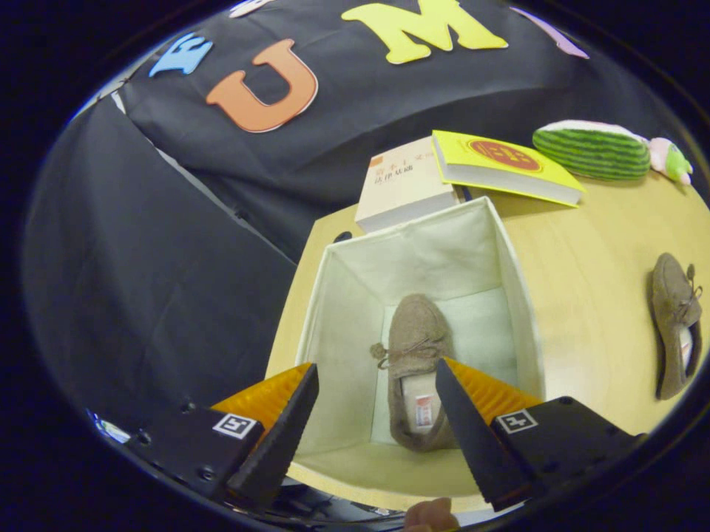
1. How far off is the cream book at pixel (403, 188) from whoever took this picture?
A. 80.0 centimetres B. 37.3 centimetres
B. 37.3 centimetres
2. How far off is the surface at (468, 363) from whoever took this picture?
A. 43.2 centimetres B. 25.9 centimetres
B. 25.9 centimetres
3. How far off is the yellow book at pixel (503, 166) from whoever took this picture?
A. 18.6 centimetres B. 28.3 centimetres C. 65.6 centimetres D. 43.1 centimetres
B. 28.3 centimetres
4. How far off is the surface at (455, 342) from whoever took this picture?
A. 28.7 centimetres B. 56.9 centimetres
A. 28.7 centimetres
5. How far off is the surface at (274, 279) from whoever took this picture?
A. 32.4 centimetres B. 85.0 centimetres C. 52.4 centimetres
B. 85.0 centimetres
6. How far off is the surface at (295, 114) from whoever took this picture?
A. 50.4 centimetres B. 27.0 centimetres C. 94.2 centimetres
A. 50.4 centimetres
